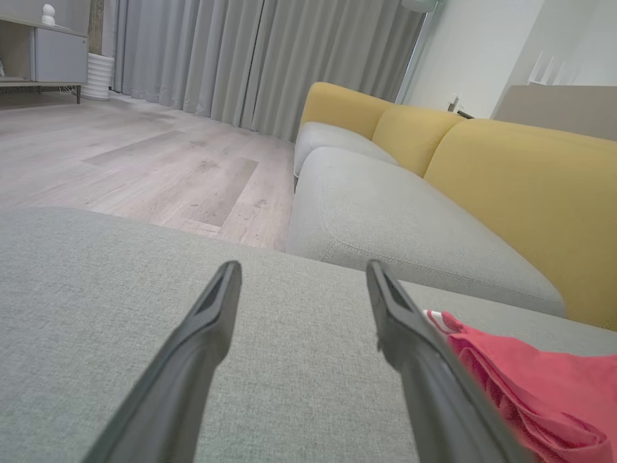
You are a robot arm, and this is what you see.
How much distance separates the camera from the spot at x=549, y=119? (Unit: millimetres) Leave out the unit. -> 1312
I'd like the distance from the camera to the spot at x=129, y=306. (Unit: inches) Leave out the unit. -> 8.9
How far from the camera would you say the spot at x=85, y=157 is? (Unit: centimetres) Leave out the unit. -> 143.2
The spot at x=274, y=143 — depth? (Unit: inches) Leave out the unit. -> 120.6
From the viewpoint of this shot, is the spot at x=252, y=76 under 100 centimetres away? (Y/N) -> N
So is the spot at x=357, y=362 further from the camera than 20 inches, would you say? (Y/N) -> N
